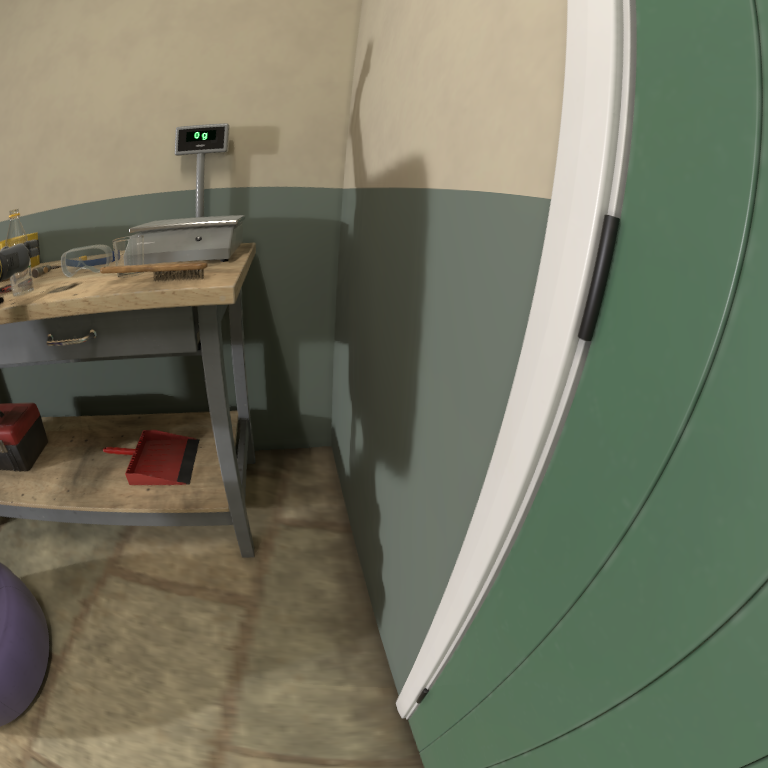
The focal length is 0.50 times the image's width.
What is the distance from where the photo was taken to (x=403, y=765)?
0.603m

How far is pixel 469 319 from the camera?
0.429 m

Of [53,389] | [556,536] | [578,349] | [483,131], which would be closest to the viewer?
[578,349]

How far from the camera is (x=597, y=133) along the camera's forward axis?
19.5cm

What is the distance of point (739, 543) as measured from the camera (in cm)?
12.9

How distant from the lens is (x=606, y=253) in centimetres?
21.8

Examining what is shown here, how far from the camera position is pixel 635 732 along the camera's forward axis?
0.157 m

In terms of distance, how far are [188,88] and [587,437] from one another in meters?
1.464

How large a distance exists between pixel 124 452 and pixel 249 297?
71.3 centimetres

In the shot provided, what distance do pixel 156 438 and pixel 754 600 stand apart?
1.524 m

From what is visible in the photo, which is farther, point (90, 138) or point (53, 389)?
point (53, 389)

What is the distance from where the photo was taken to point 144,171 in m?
1.009

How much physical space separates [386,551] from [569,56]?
3.009ft

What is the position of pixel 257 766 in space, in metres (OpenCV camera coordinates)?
(-0.299, 0.903, 0.555)

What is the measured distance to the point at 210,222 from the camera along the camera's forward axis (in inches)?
35.58

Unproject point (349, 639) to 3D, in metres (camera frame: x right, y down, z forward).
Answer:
(-0.098, 0.726, 0.930)

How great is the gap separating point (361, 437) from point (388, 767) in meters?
0.896

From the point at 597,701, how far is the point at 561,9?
57.7 centimetres

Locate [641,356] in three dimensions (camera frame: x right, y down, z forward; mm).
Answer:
(162, -17, 205)

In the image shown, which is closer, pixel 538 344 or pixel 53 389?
pixel 538 344

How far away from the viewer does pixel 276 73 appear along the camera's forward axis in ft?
3.180

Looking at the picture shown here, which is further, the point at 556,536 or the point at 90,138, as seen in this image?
the point at 90,138

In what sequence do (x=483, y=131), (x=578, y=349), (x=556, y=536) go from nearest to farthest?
(x=578, y=349), (x=556, y=536), (x=483, y=131)
